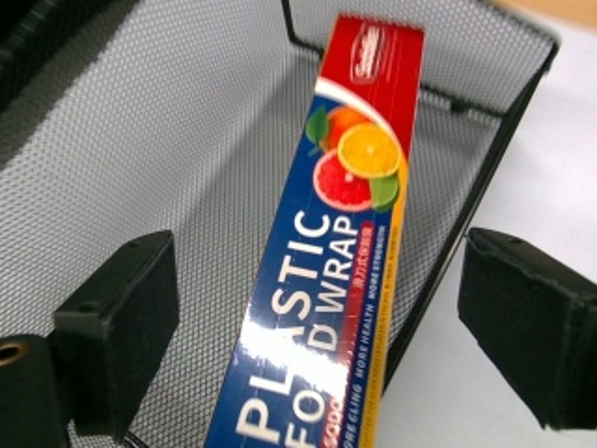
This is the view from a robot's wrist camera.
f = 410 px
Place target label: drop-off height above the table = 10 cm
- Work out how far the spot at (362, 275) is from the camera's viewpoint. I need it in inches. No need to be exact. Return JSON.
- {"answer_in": 6}
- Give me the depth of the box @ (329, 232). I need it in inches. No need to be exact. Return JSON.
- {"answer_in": 6}
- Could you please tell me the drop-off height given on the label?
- The drop-off height given is 10 cm.
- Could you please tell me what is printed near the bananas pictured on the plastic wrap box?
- The fruit pictured on the box is citrus, not bananas, and the words "PLASTIC FOOD WRAP" are printed near it.
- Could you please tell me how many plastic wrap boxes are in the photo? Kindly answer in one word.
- One
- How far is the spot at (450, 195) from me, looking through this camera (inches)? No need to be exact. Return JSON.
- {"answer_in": 10}
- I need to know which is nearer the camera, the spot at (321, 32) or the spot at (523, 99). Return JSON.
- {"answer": "spot at (523, 99)"}
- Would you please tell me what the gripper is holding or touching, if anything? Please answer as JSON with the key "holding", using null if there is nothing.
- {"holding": null}
